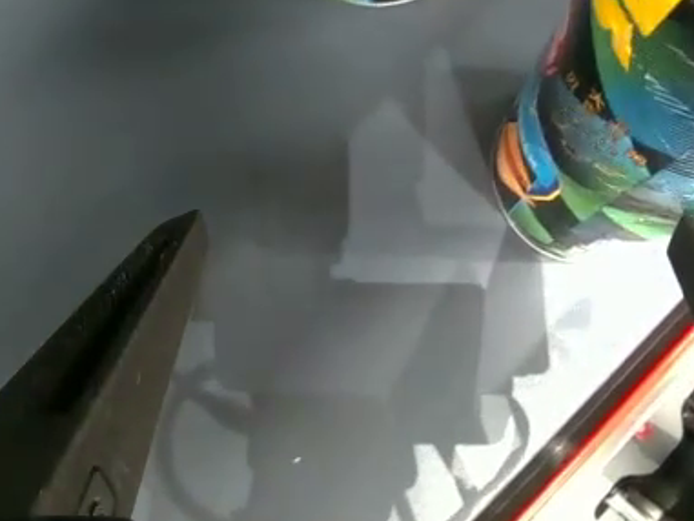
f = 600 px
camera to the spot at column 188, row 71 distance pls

From the viewpoint of this photo, the spot at column 188, row 71 is 181 mm away.

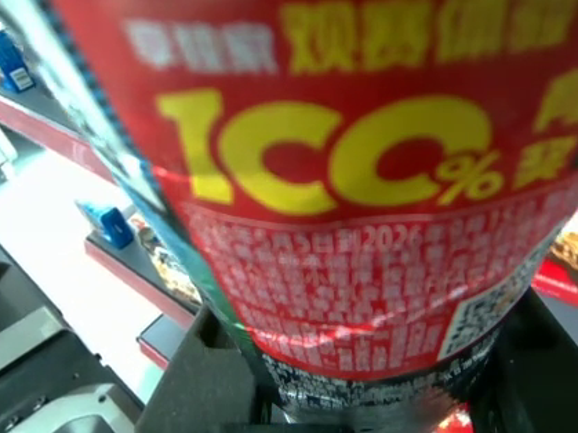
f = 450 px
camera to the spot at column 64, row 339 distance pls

From the viewpoint of this photo, the spot at column 64, row 339 is 508 mm away.

